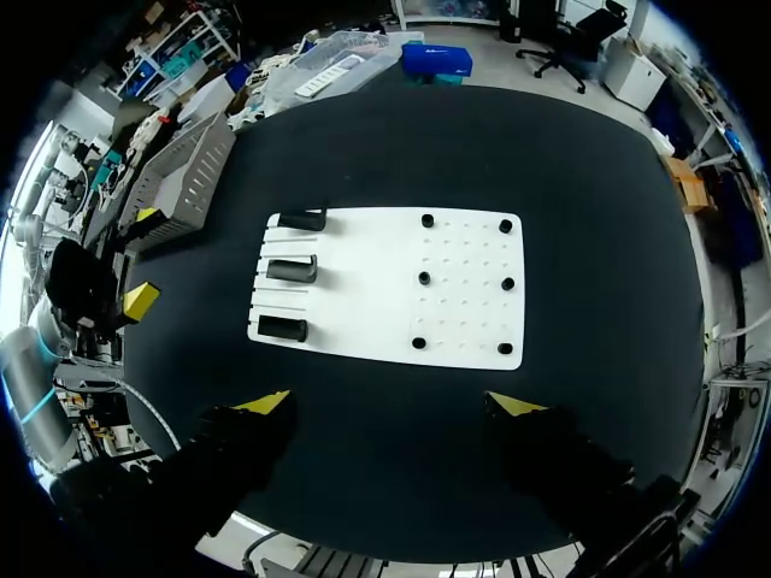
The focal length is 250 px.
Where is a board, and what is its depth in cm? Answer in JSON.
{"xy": [398, 290], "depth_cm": 24.3}
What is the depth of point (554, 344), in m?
0.215
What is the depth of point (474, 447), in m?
0.215
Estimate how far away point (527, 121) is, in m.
0.261
